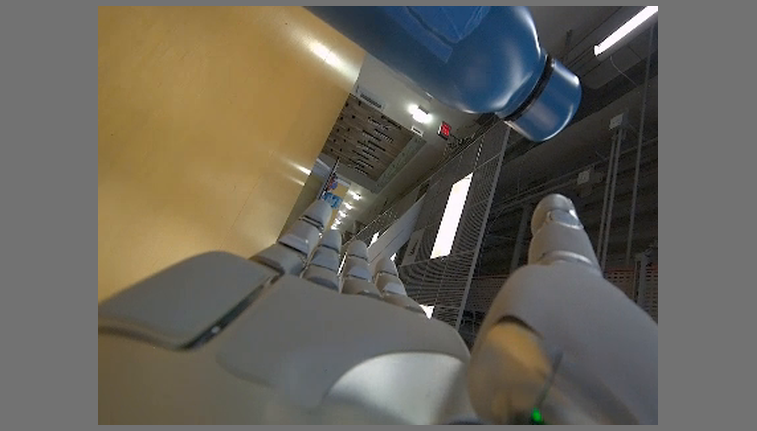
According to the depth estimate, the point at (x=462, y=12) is 13 centimetres from the camera.
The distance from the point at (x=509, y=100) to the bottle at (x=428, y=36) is 6 centimetres.
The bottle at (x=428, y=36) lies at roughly 14 centimetres from the camera.
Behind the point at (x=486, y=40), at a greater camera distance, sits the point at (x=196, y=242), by 33 centimetres.
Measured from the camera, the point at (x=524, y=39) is 14 centimetres away.
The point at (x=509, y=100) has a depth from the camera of 16 centimetres.
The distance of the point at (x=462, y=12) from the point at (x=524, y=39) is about 4 centimetres.
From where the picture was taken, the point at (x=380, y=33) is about 15 centimetres away.
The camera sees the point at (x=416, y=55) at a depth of 15 centimetres.
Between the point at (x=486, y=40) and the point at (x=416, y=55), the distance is 3 centimetres.
